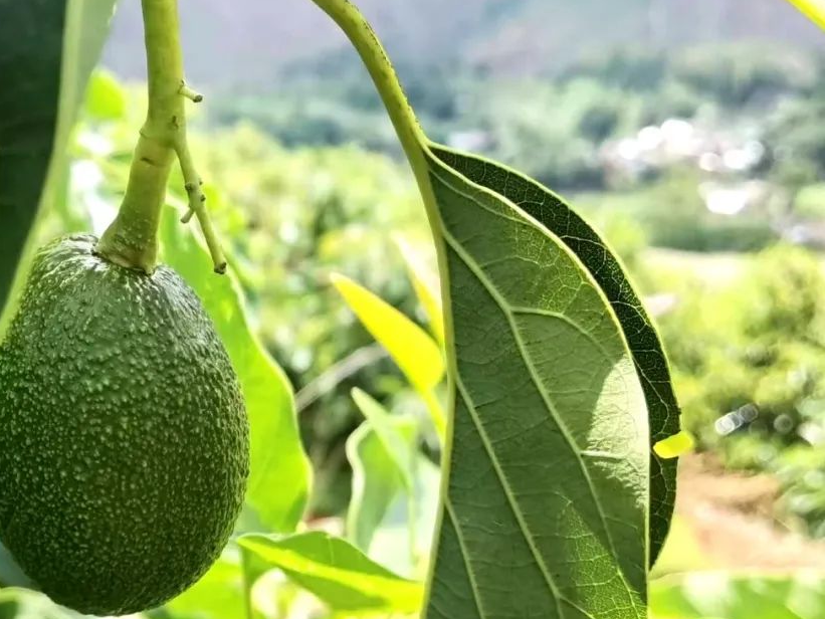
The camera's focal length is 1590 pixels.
Input: Please tell me how long the small twig at [198, 200] is. Measure in inches. Just the number.
Output: 1.3
